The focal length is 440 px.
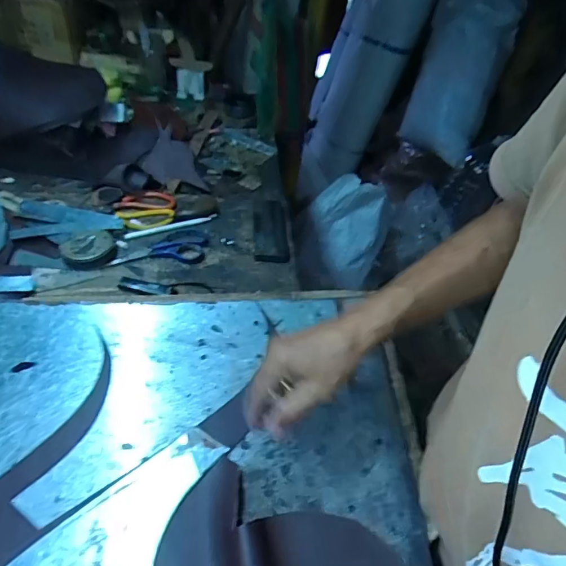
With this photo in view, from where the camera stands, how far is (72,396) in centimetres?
50.3

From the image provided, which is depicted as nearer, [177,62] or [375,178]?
[177,62]

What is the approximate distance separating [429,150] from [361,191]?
0.791 m

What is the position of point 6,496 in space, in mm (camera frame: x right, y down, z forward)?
(-273, 211, 430)

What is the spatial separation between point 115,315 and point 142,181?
0.307 metres

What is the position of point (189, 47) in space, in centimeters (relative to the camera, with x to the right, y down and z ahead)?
(-21.9, -55.1, 101.9)

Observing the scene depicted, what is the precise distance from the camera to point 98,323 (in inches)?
22.48

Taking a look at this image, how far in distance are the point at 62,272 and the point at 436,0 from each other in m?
1.689

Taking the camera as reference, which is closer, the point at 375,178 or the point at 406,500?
the point at 406,500

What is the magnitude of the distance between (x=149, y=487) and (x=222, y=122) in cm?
80.1

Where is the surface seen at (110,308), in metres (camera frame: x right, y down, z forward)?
(-0.232, 0.034, 0.584)

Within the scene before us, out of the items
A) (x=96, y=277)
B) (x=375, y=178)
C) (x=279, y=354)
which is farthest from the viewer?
(x=375, y=178)

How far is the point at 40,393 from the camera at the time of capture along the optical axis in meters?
0.502

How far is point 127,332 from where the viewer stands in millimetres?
565

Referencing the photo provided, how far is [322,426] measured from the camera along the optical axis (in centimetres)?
49.6

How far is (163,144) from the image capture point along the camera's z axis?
0.861 metres

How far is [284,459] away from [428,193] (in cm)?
148.5

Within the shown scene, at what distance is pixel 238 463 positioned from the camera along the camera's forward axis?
1.529 ft

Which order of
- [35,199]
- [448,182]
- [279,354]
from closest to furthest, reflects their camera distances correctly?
[279,354] < [35,199] < [448,182]

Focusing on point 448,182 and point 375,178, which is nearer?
point 448,182

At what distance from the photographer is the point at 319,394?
1.266 feet

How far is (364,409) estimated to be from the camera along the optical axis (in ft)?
1.678

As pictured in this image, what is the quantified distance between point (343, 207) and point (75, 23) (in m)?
0.795
